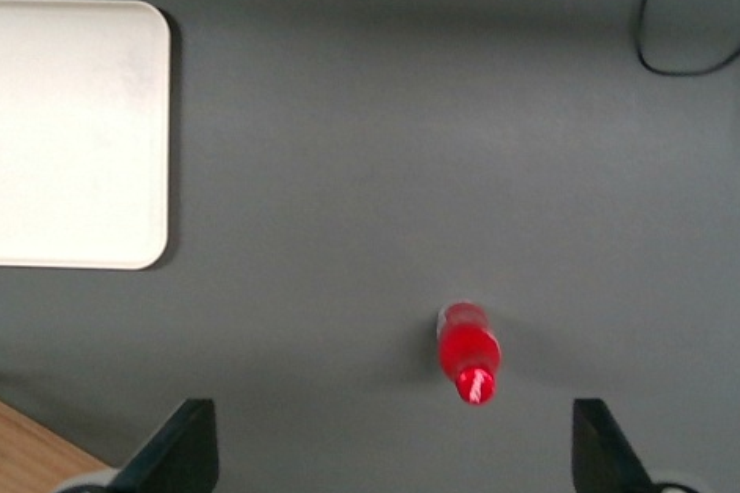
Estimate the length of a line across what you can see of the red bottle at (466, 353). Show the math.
True span: about 5.0 cm
Edge pixels: (439, 353), (500, 353)
Apparent span = 500 - 439 = 61 px
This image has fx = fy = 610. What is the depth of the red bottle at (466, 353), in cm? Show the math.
Distance from the camera = focal length * true span / apparent span = 610 * 5.0 / 61 = 50.0 cm
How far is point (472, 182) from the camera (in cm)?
61.4
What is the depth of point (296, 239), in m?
0.616
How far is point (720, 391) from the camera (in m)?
0.625
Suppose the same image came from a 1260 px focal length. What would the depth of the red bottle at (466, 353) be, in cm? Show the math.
Distance from the camera = focal length * true span / apparent span = 1260 * 5.0 / 61 = 103.3 cm
